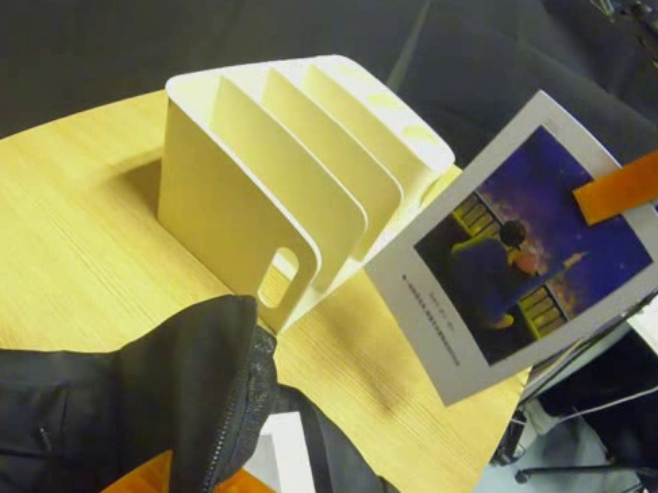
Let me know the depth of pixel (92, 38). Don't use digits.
Eighteen inches

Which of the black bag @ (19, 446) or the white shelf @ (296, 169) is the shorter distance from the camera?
The black bag

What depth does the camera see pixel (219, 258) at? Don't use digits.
Eighteen inches

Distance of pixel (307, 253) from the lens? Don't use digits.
Fifteen inches

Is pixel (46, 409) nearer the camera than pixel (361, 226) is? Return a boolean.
True

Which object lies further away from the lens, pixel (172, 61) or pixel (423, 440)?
Pixel (172, 61)

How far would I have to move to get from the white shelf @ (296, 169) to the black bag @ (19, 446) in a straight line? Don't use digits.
Fifteen inches

